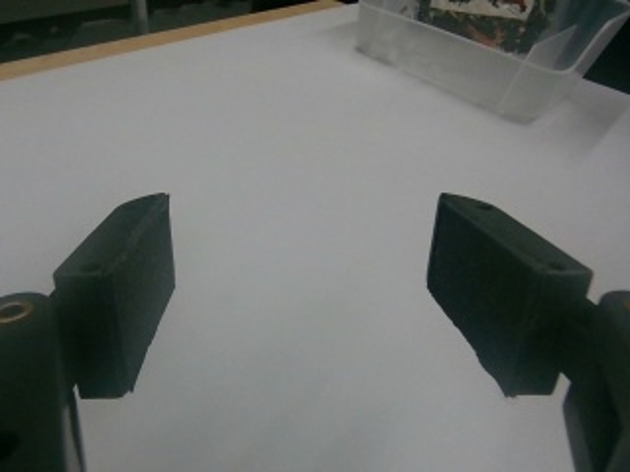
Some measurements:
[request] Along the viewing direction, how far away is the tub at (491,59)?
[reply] ~40.8 cm
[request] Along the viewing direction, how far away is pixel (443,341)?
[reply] ~22.2 cm
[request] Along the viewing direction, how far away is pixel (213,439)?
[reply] ~16.4 cm
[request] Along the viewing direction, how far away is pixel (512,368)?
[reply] ~8.2 cm
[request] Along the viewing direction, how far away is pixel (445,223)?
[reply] ~10.1 cm
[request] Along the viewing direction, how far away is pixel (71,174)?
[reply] ~25.9 cm
